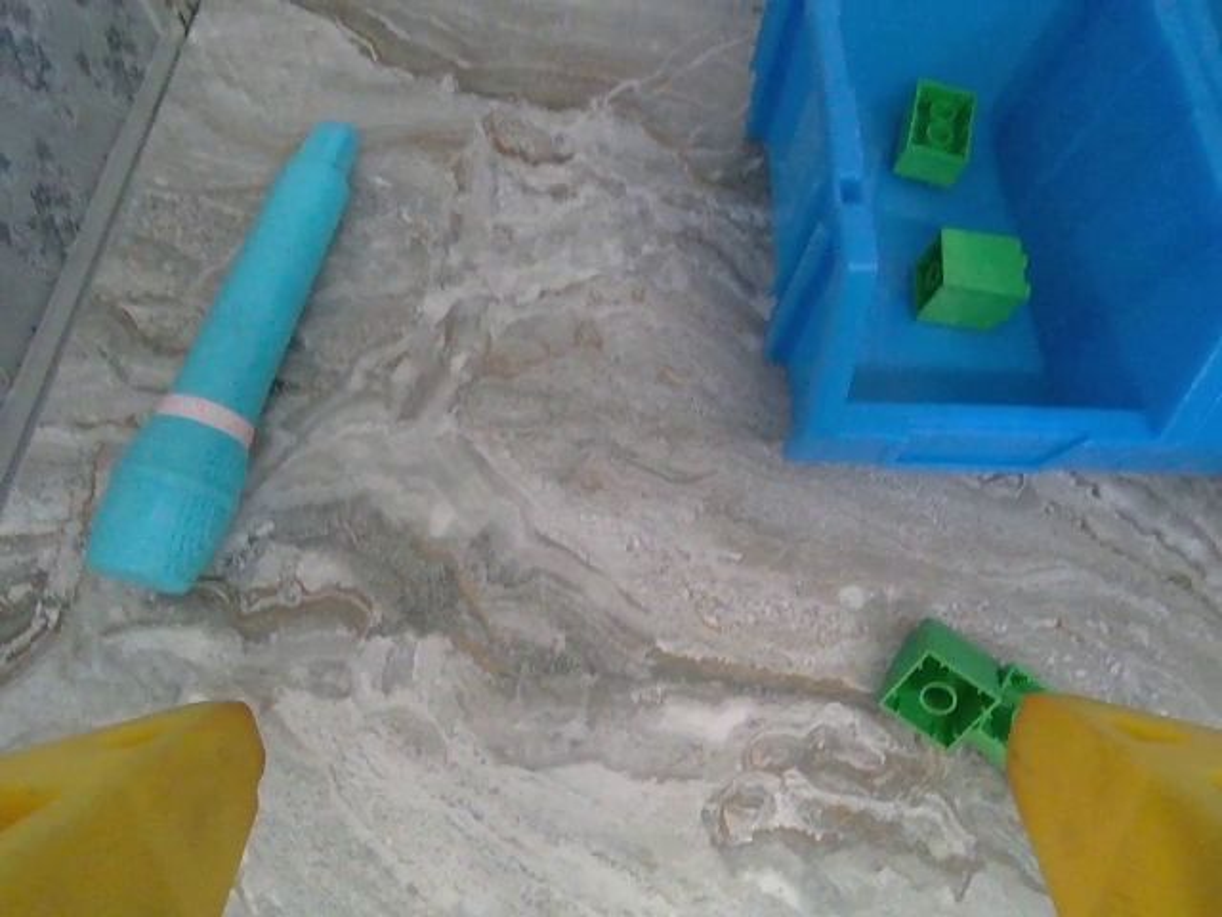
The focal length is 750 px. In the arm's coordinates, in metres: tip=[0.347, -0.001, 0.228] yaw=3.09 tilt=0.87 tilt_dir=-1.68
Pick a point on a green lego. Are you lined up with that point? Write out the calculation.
Green lego: at (949, 692)
Going straight down, the gripper lands at: (594, 776)
Offset right in the picture ≈ 0.134 m
Offset up in the picture ≈ 0.028 m
Picture right, in the arm's axes = (cos(yaw), sin(yaw)) = (cos(3.09), sin(3.09)) = (-0.999, 0.052)
Picture up, in the arm's axes = (-sin(yaw), cos(yaw)) = (-0.052, -0.999)
Move = offset right × picture right + offset up × picture up = 0.134 × (-0.999, 0.052) + 0.028 × (-0.052, -0.999) = (-0.135, -0.021) m
New position = tip + move = (0.347, -0.001) + (-0.135, -0.021) = (0.212, -0.022) m
Distance to move = √((-0.135)² + (-0.021)²) = 0.137 m
Lined up (within 0.02 m)? 0.137 ≥ 0.02, so no
